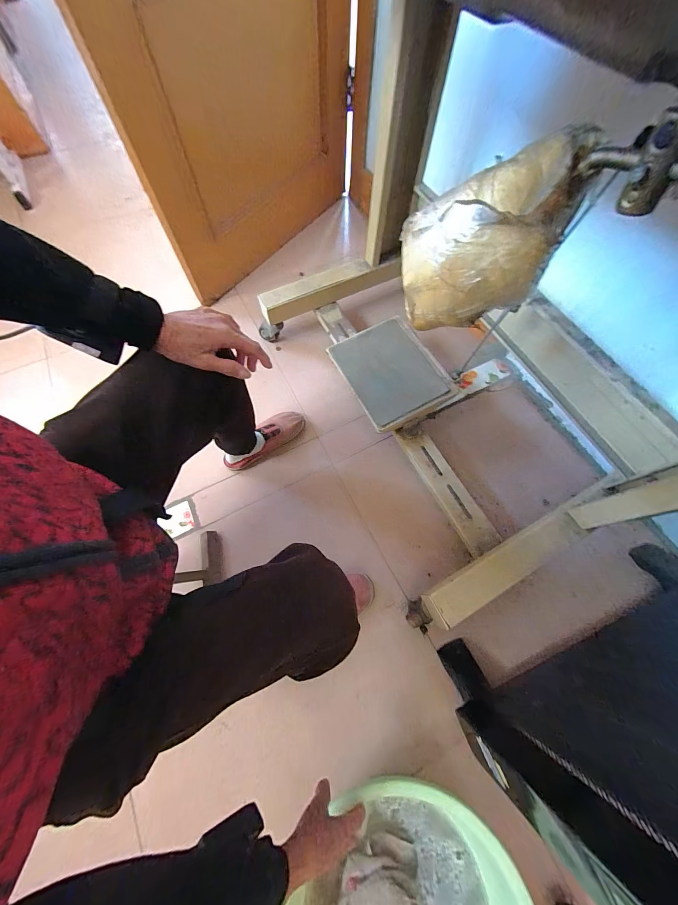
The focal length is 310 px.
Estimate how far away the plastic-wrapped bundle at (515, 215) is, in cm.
28.3
